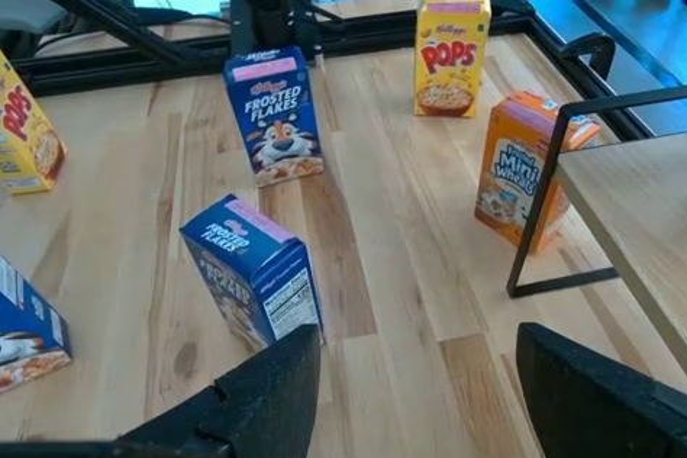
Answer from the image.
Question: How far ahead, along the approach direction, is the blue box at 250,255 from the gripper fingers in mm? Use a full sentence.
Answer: Along the gripper's pointing direction, the blue box at 250,255 lies ahead of the fingertips by 162 mm.

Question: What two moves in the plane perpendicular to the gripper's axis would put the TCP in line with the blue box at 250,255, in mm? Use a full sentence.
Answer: In the gripper's frame, pointing the fingers straight at the blue box at 250,255 calls for a shift of 87 mm left and 37 mm down.

